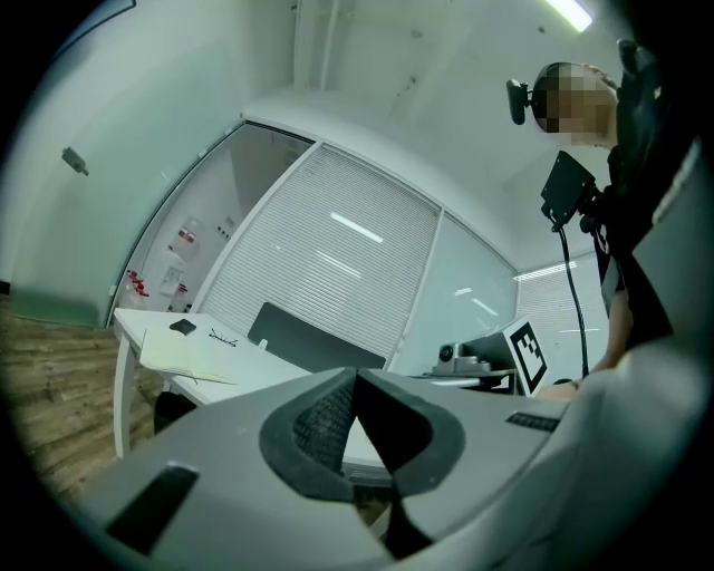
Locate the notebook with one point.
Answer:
(183, 350)

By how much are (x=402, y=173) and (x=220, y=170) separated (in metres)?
2.069

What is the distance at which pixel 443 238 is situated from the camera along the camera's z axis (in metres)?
1.310

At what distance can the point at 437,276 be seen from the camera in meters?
1.215

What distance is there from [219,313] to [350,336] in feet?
2.665

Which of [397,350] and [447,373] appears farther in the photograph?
[397,350]

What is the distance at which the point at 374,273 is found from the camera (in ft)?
3.608

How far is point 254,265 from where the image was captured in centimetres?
94.5

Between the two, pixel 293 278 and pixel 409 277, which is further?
pixel 409 277

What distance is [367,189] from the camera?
4.048ft

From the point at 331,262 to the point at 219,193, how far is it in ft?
6.481

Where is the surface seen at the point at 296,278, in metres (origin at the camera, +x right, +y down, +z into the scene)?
(-0.353, -0.030, 0.987)

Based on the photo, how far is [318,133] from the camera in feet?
4.095

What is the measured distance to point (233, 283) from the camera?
896 millimetres

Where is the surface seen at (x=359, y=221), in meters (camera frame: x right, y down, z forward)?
(0.037, -0.441, 1.156)

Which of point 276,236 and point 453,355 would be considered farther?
point 276,236

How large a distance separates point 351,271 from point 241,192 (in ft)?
7.742

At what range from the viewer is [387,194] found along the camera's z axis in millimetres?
1268
